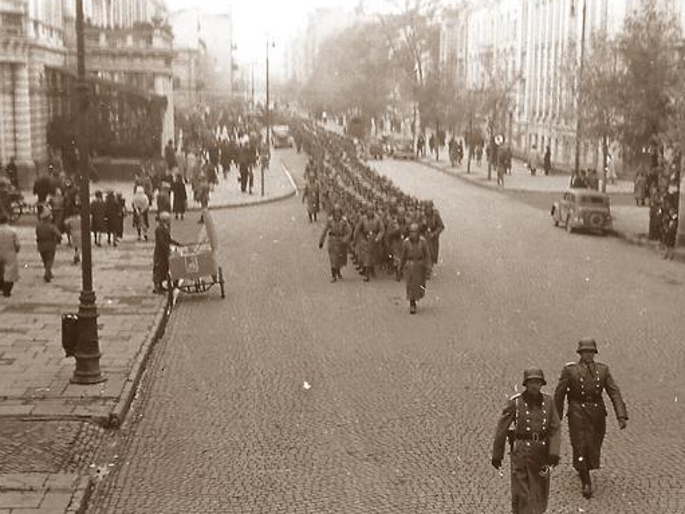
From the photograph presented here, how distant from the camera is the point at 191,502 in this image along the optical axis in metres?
10.0

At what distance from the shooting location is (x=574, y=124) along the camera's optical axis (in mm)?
55529

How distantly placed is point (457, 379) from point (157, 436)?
13.6 ft

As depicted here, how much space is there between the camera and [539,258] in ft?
87.1

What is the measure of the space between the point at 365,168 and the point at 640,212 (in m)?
9.39

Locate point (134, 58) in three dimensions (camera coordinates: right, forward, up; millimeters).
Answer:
(-10181, 56789, 9725)

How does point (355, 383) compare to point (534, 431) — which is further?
point (355, 383)

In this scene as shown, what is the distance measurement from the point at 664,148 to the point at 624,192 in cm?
1806

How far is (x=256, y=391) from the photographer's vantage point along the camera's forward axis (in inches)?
548

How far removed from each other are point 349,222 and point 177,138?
42.6m

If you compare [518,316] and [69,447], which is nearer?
[69,447]

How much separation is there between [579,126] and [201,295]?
61.1ft

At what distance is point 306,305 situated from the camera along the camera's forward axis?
1990 centimetres

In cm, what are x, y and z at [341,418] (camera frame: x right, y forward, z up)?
(-1, 1266, -177)

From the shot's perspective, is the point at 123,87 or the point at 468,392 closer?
the point at 468,392

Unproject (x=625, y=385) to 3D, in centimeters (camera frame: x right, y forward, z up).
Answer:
(348, 1409, -158)

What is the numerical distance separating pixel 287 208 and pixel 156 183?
4.67 metres

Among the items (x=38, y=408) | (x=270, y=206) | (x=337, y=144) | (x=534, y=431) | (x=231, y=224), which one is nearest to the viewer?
(x=534, y=431)

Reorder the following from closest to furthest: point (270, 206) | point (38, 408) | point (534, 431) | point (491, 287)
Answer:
point (534, 431) < point (38, 408) < point (491, 287) < point (270, 206)

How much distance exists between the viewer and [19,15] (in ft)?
135

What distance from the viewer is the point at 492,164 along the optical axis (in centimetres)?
5961

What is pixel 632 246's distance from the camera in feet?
99.8

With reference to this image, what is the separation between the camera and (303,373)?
14779 mm
